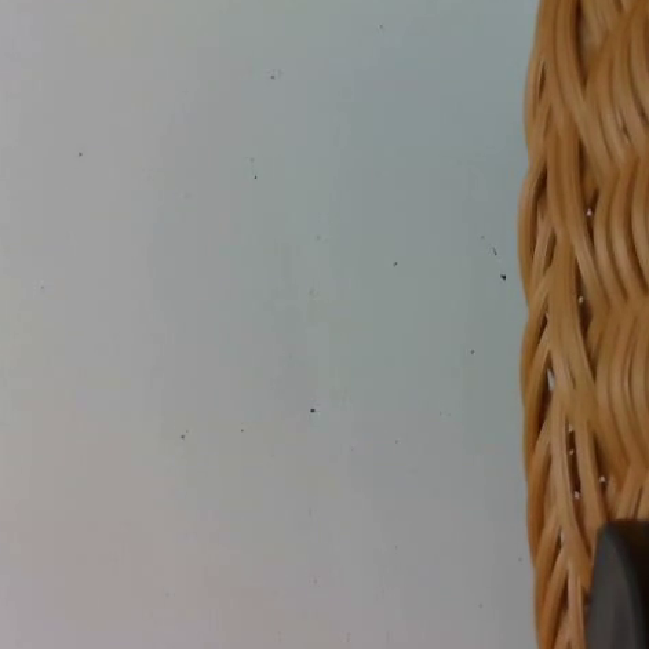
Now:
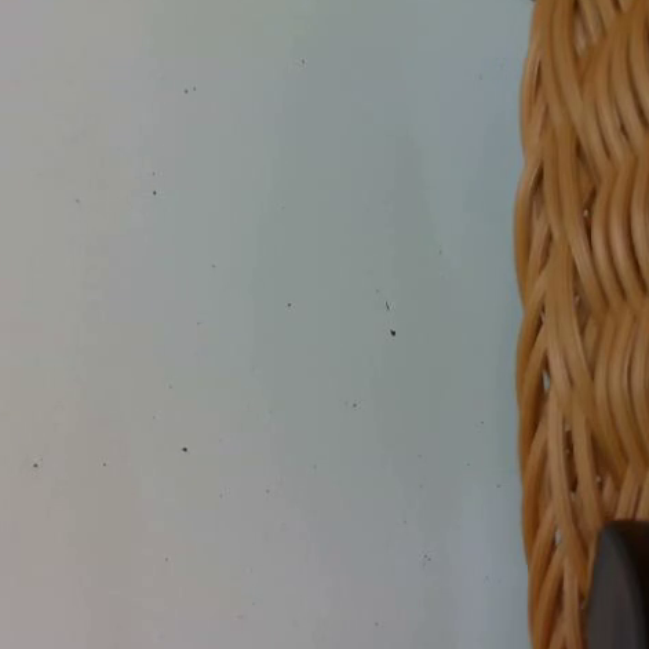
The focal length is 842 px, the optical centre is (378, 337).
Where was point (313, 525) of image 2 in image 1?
[447, 461]
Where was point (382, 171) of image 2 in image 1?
[476, 108]
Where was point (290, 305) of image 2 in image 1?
[398, 254]
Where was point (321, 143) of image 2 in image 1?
[411, 92]
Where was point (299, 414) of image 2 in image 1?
[420, 357]
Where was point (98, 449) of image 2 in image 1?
[237, 409]
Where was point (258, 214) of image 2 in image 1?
[356, 171]
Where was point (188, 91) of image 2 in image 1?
[275, 64]
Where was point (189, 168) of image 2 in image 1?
[286, 138]
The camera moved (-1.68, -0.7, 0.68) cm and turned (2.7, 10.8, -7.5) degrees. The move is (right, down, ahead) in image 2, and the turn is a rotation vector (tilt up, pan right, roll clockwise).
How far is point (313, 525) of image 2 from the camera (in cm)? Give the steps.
In image 1: (447, 461)
Lens distortion: small
With the camera's turn undone = (447, 461) rotated by (-2.7, -10.8, 7.5) degrees = (268, 500)
Shift in x = 268 - 313 = -45 px
Pixels from centre = 268 - 378 = -110 px
Depth = (focal length * move right - pixels from centre * move ahead) / shift = (842 * (-1.68) - (-110) * 0.68) / (-45) = (-1414.56 - (-74.8)) / (-45) = -1339.76 / (-45) = 29.8 cm
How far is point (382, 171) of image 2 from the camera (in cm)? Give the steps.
In image 1: (476, 108)
Lens distortion: small
With the camera's turn undone = (476, 108) rotated by (-2.7, -10.8, 7.5) degrees = (343, 156)
Shift in x = 343 - 382 = -39 px
Pixels from centre = 343 - 378 = -35 px
Depth = (focal length * move right - pixels from centre * move ahead) / shift = (842 * (-1.68) - (-35) * 0.68) / (-39) = (-1414.56 - (-23.8)) / (-39) = -1390.76 / (-39) = 35.7 cm
